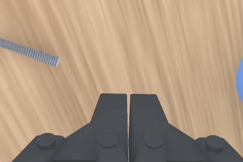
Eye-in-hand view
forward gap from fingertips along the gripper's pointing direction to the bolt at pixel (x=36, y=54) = 1.4 cm
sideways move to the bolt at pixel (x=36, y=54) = left by 3.2 cm
